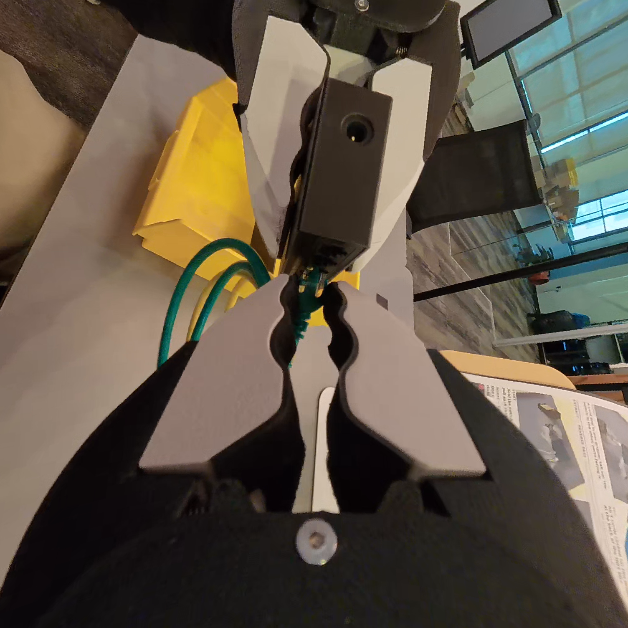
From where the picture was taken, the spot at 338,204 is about 0.106 metres away.
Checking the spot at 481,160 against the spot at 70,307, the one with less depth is the spot at 70,307.
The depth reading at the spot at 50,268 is 0.311 metres.
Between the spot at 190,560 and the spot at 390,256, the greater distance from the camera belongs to the spot at 390,256.
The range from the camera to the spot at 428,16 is 0.138 metres.
